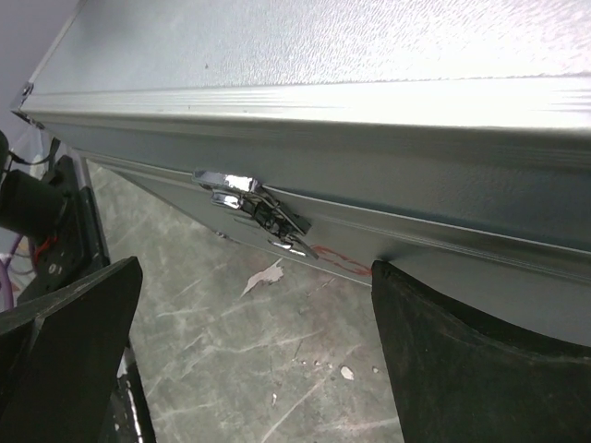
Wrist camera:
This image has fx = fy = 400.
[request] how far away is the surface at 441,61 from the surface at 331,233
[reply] 8.3 centimetres
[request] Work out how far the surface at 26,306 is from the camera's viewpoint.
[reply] 9.3 centimetres
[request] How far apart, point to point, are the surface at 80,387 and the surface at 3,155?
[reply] 36.5 centimetres
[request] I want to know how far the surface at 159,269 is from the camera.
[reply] 32.3 centimetres
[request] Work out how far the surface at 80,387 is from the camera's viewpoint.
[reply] 10.0 centimetres
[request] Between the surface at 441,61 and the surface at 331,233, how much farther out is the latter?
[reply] 7.7 centimetres
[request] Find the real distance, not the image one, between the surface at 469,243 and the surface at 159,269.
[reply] 27.7 centimetres
